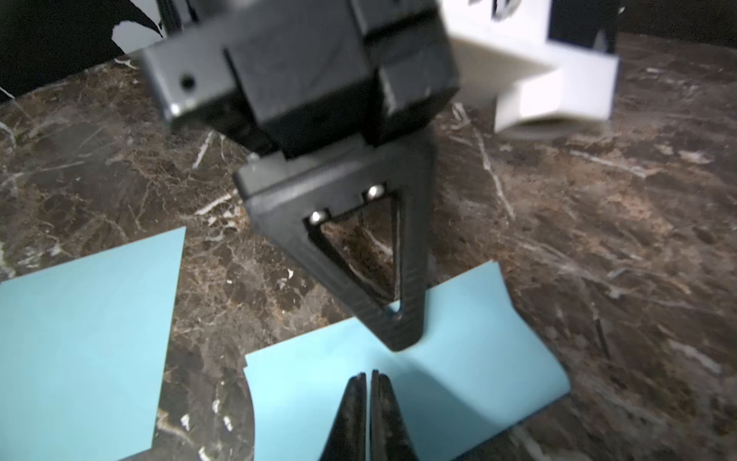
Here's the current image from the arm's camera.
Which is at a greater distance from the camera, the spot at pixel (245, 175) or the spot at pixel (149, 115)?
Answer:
the spot at pixel (149, 115)
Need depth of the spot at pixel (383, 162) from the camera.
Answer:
Maybe 0.084 m.
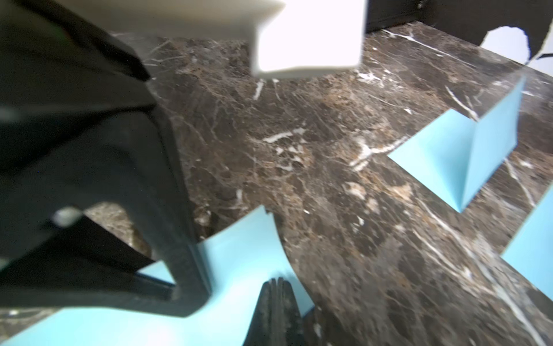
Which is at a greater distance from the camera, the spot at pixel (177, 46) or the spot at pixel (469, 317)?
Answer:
the spot at pixel (177, 46)
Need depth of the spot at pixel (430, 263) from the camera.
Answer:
Maybe 0.115 m.
